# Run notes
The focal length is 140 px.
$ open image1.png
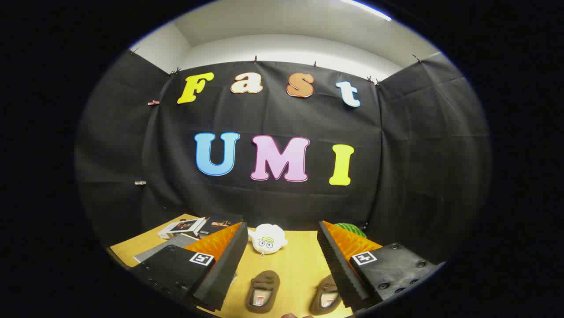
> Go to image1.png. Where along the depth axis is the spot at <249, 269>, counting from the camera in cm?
39.1
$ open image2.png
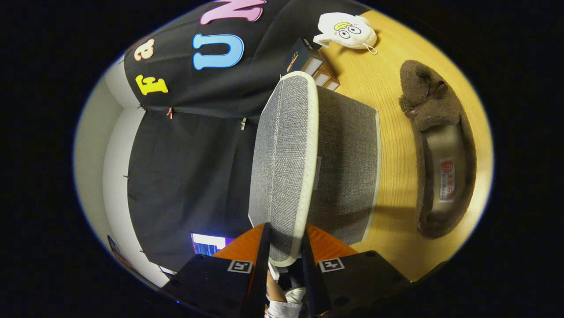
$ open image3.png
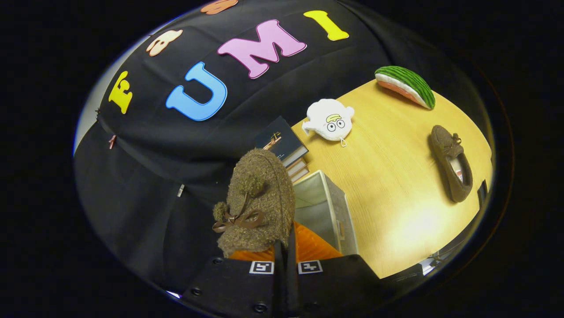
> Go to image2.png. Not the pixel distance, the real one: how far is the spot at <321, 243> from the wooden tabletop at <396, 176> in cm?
17.3
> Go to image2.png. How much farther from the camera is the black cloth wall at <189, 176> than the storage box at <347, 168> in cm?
71.7
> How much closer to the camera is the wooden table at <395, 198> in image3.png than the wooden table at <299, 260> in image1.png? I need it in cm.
19.3
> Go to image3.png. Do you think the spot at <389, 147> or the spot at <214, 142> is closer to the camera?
spot at <389, 147>
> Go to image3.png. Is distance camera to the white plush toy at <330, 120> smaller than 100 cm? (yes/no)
yes
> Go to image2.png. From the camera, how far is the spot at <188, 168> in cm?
90.0
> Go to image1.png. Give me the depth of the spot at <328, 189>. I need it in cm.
91.9
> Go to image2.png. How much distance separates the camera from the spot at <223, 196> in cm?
95.9
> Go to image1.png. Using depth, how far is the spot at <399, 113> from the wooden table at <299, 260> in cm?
124.1
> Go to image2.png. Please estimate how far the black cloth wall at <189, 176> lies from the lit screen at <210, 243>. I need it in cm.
57.0
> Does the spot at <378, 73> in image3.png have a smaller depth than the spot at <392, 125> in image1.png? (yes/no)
yes
